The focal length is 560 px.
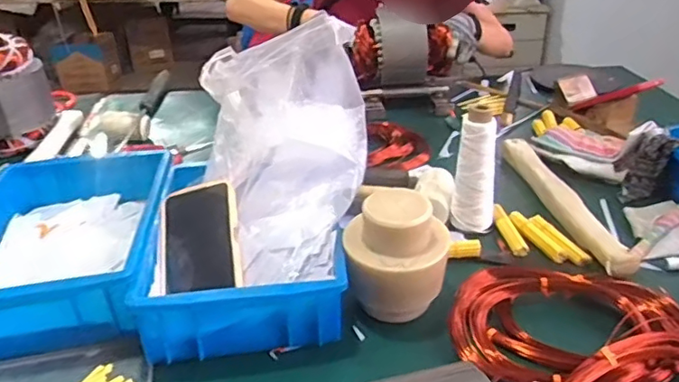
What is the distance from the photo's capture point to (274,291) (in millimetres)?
543

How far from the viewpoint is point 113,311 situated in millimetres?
573

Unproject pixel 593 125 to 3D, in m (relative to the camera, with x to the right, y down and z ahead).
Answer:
(0.501, -0.128, 1.043)

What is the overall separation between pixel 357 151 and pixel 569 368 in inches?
13.13

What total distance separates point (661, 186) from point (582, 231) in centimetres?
22.3

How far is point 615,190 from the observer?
2.727ft

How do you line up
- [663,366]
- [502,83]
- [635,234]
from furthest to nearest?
1. [502,83]
2. [635,234]
3. [663,366]

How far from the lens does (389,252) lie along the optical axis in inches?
23.15

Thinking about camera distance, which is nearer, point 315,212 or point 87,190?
point 315,212

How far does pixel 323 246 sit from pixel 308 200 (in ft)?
0.198

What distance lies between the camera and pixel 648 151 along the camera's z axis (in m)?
0.819

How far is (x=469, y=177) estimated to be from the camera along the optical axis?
71.5cm

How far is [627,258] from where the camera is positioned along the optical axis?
0.657m

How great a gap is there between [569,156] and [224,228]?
0.589 meters

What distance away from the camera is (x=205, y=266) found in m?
0.604

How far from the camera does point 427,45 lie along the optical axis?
1.065 meters

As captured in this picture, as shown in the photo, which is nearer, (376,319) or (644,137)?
(376,319)

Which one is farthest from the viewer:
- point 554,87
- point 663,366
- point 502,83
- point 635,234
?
point 502,83

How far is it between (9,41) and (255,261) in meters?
0.651

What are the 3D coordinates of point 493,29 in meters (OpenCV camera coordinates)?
(0.358, -0.377, 1.248)

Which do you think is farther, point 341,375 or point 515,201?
point 515,201

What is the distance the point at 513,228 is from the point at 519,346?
0.660ft

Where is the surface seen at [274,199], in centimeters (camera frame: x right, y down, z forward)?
(-7.1, 0.8, 64.5)
